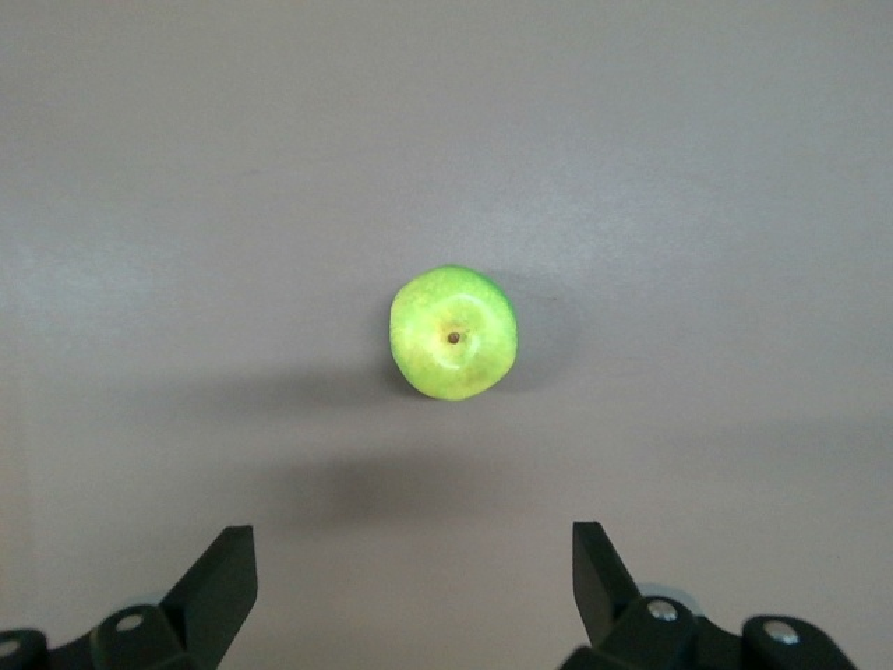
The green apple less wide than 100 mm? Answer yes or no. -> Yes
